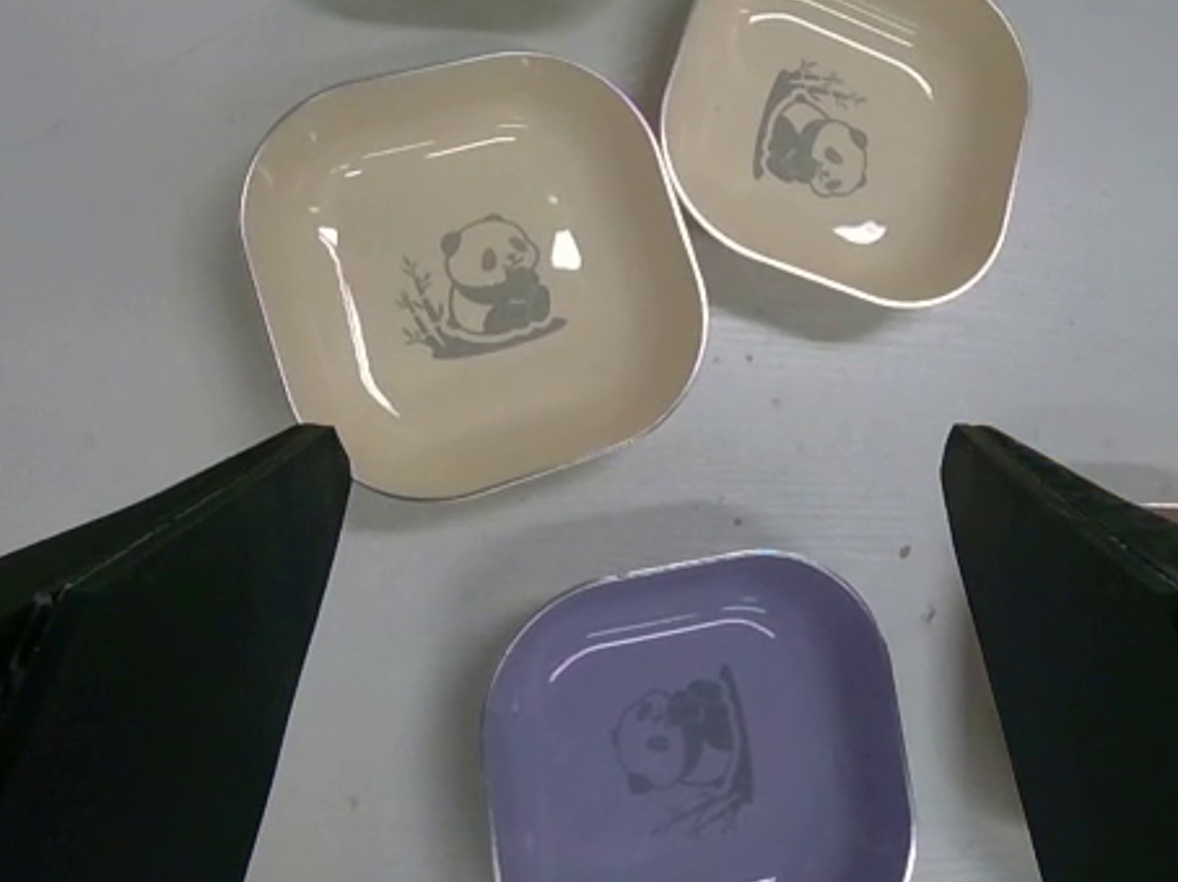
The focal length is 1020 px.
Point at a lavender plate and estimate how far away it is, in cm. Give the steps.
Position in the image: (691, 725)
Edges: (483, 748), (901, 748)
Apparent size = 901 - 483 = 418 px
Actual size ~ 14.7 cm
Depth = focal length * actual size / apparent size = 1020 * 14.7 / 418 = 35.9 cm
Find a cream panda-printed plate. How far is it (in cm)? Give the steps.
Position in the image: (483, 297)
Edges: (271, 331), (675, 208)
Apparent size = sqrt((675 - 271)**2 + (331 - 208)**2) = 422 px
Actual size ~ 14.7 cm
Depth = focal length * actual size / apparent size = 1020 * 14.7 / 422 = 35.5 cm
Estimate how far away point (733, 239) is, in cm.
37.9
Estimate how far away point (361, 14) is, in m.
0.374
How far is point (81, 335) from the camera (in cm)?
33.2
